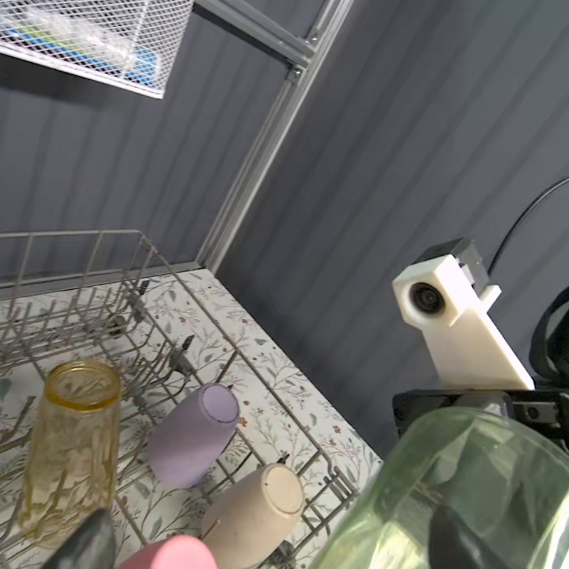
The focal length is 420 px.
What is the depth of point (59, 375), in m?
0.357
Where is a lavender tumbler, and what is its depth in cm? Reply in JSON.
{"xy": [192, 434], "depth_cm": 44.9}
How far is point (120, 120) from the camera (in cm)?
59.9
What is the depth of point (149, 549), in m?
0.331
